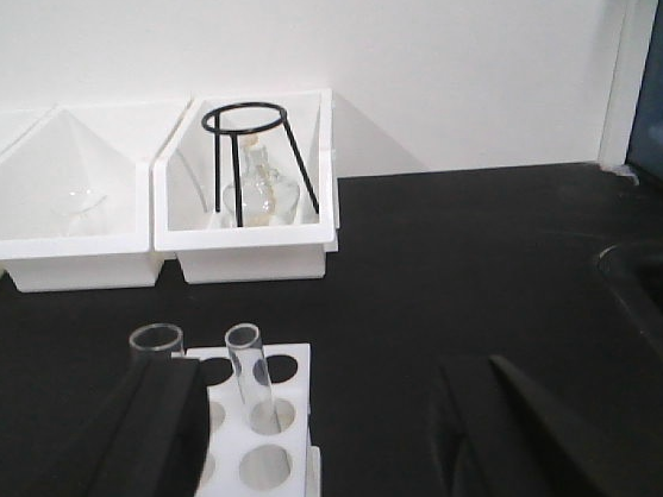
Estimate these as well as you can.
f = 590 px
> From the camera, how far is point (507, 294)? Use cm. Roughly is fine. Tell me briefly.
Around 51 cm.
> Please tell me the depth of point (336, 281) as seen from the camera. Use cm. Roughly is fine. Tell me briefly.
54 cm, roughly.
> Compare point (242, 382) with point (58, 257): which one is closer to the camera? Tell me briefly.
Looks like point (242, 382).
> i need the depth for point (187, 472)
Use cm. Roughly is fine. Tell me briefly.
Approximately 9 cm.
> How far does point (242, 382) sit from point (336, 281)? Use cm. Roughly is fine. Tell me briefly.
Roughly 28 cm in a straight line.
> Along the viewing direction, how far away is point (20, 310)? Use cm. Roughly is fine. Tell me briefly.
Approximately 53 cm.
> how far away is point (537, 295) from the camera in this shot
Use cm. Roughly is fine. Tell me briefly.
The depth is 51 cm.
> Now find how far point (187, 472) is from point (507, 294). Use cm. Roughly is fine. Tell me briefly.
roughly 45 cm
